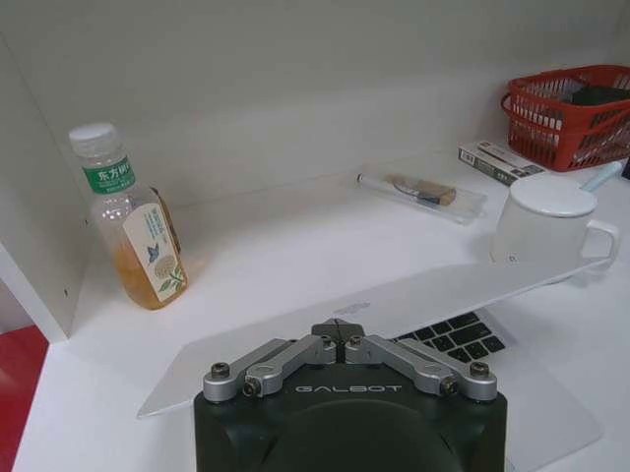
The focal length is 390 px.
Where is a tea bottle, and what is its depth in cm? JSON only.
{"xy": [129, 231], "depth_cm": 38.0}
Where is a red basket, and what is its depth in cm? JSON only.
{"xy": [571, 118], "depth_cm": 57.4}
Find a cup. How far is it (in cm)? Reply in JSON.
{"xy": [546, 231], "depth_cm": 39.8}
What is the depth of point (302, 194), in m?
0.634
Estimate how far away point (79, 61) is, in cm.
48.0
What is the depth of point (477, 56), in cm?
64.8
